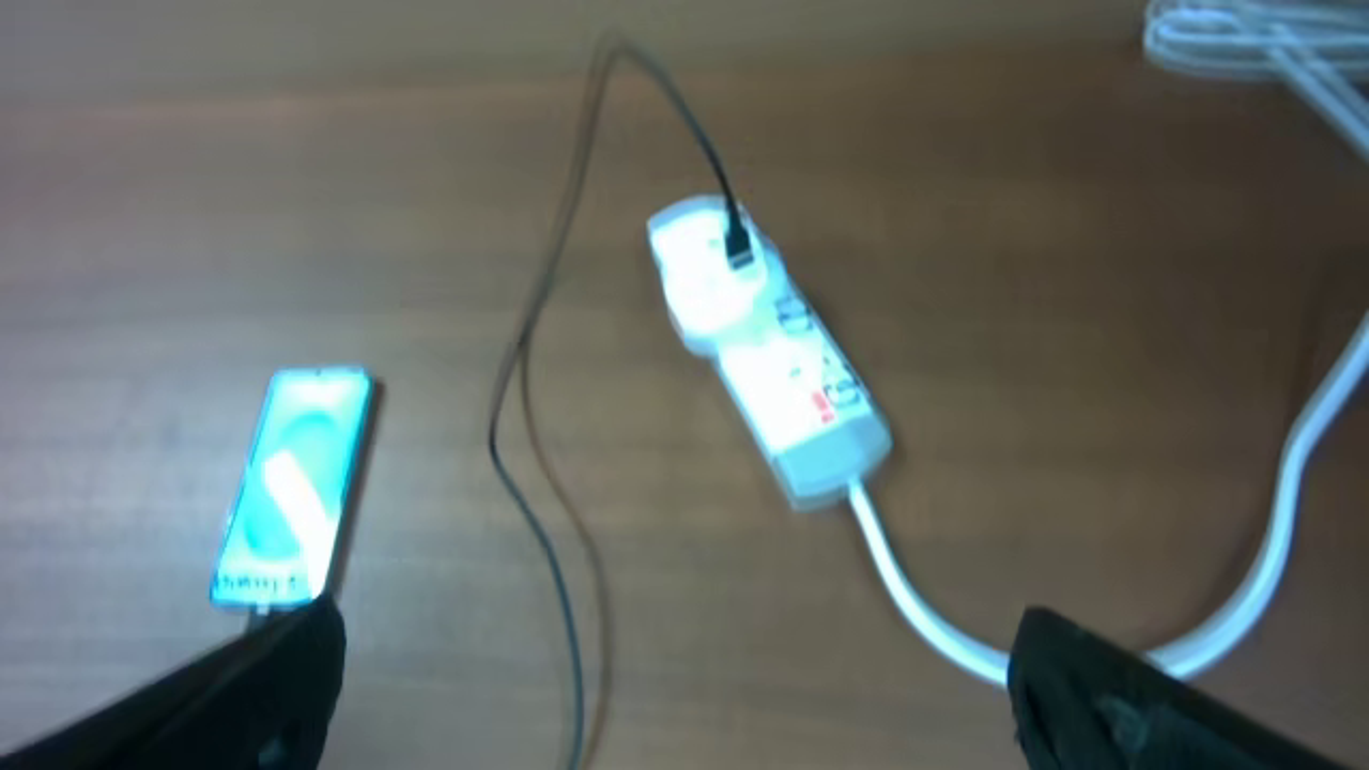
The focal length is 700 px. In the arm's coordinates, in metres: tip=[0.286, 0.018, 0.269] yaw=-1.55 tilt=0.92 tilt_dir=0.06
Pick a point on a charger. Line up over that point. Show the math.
Charger: pixel (711, 276)
Where the gripper would land: (710, 723)
Offset right in the image ≈ 0.005 m
Offset up in the image ≈ 0.228 m
Image right, in the arm's axes = (cos(yaw), sin(yaw)) = (cos(-1.55), sin(-1.55)) = (0.021, -1.000)
Image up, in the arm's axes = (-sin(yaw), cos(yaw)) = (1.000, 0.021)
Move = offset right × image right + offset up × image up = 0.005 × (0.021, -1.000) + 0.228 × (1.000, 0.021) = (0.228, 0.000) m
Target = tip + move = (0.286, 0.018) + (0.228, 0.000) = (0.514, 0.018) m
Distance to move = √(0.228² + 0.000²) = 0.228 m
Lined up already (within 0.02 m)? 0.228 ≥ 0.02, so no
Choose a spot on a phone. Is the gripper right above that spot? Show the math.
Phone: pixel (298, 490)
Where the gripper would land: (710, 723)
Offset right in the image ≈ -0.243 m
Offset up in the image ≈ 0.123 m
Image right, in the arm's axes = (cos(yaw), sin(yaw)) = (cos(-1.55), sin(-1.55)) = (0.021, -1.000)
Image up, in the arm's axes = (-sin(yaw), cos(yaw)) = (1.000, 0.021)
Move = offset right × image right + offset up × image up = -0.243 × (0.021, -1.000) + 0.123 × (1.000, 0.021) = (0.118, 0.246) m
Target = tip + move = (0.286, 0.018) + (0.118, 0.246) = (0.404, 0.264) m
Distance to move = √(0.118² + 0.246²) = 0.273 m
Lined up (within 0.02 m)? 0.273 ≥ 0.02, so no
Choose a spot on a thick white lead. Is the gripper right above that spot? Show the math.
Thick white lead: pixel (1284, 514)
Where the gripper would land: (710, 723)
Offset right in the image ≈ 0.303 m
Offset up in the image ≈ 0.099 m
Image right, in the arm's axes = (cos(yaw), sin(yaw)) = (cos(-1.55), sin(-1.55)) = (0.021, -1.000)
Image up, in the arm's axes = (-sin(yaw), cos(yaw)) = (1.000, 0.021)
Move = offset right × image right + offset up × image up = 0.303 × (0.021, -1.000) + 0.099 × (1.000, 0.021) = (0.105, -0.301) m
Target = tip + move = (0.286, 0.018) + (0.105, -0.301) = (0.391, -0.283) m
Distance to move = √(0.105² + (-0.301)²) = 0.319 m
Lined up (within 0.02 m)? 0.319 ≥ 0.02, so no
